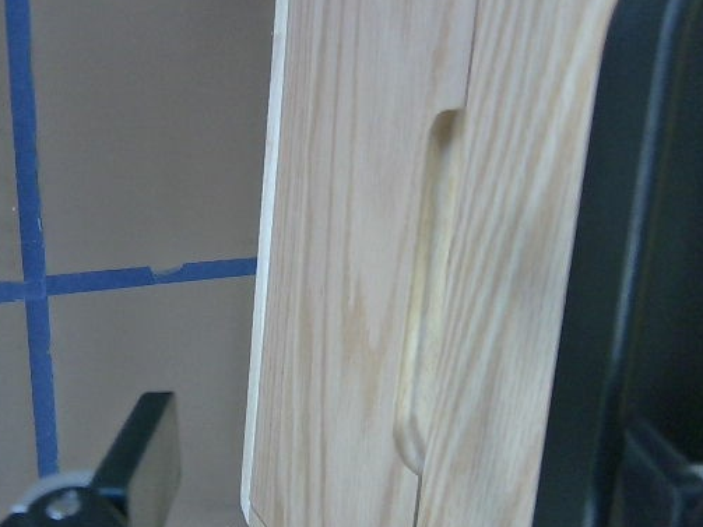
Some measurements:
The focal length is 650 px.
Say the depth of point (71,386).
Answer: 31.9 centimetres
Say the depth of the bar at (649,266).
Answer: 12.3 centimetres
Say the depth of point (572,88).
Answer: 17.4 centimetres
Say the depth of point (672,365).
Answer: 13.8 centimetres
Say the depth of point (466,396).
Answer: 21.1 centimetres
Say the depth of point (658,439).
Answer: 12.4 centimetres
